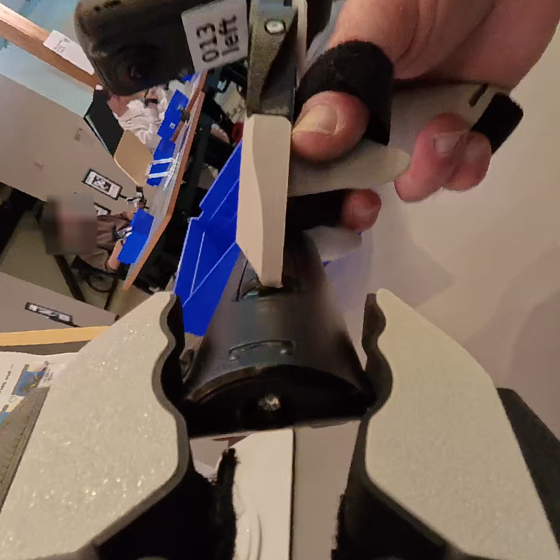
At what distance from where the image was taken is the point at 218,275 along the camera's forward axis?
1.632 feet

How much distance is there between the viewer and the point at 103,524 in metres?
0.060

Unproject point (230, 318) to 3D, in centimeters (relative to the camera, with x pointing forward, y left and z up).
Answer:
(11.6, 1.3, -1.1)

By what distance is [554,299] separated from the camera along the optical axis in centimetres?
25.1

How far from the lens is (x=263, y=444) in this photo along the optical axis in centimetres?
44.6

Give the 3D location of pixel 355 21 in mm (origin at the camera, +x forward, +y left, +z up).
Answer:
(178, -27, 92)

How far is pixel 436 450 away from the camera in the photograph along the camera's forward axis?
0.241ft

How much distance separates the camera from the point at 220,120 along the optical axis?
3724mm

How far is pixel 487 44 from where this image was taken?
0.660ft

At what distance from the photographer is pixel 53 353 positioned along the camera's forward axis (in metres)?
0.422

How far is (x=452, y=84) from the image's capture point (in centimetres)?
20.5

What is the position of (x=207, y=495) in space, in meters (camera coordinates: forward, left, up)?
(0.137, 0.024, -0.070)
